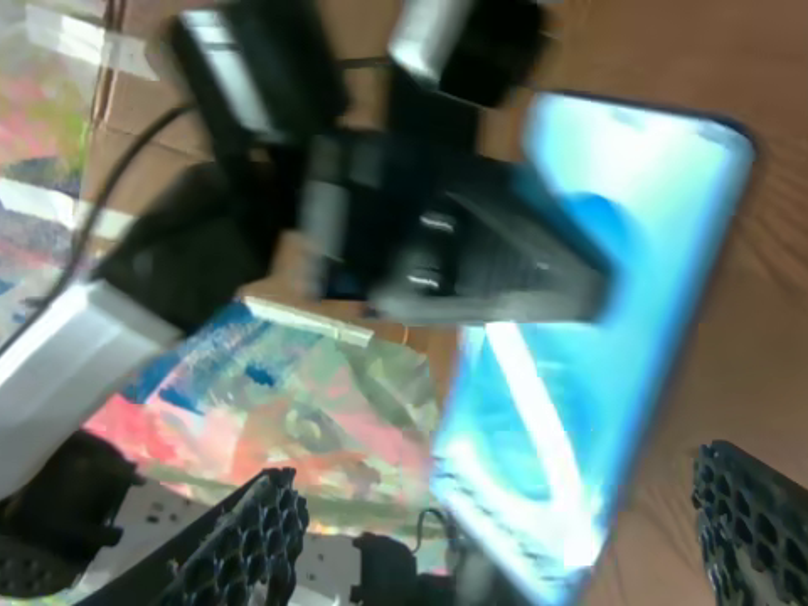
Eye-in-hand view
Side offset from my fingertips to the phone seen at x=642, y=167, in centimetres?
4.5 to the right

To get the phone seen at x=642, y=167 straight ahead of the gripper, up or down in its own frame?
up

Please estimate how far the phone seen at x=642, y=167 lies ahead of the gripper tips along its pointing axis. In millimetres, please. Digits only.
80

